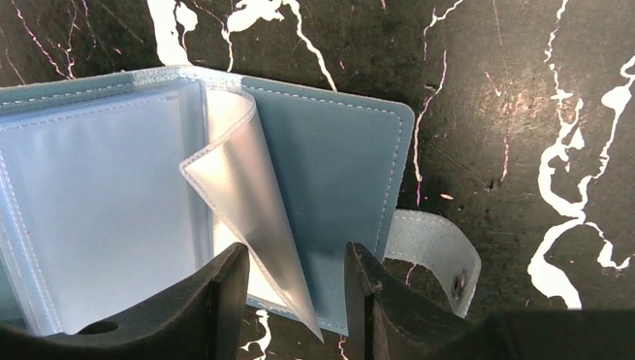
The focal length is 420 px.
**Question:** Which one is deeper in the image, the surface at [20, 141] or the surface at [266, 182]? Return JSON.
**Answer:** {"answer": "surface at [266, 182]"}

**Question:** The surface at [632, 124] is how far from the camera? [centimeters] Return JSON.
**Answer:** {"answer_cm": 12.6}

**Question:** what is distance of the surface at [517, 197] to the camera
[centimeters] Return JSON.
**Answer:** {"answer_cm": 14.4}

**Question:** Please tell me the depth of the surface at [329, 275] as seen from the camera. [centimeters] Return JSON.
**Answer:** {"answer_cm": 17.3}

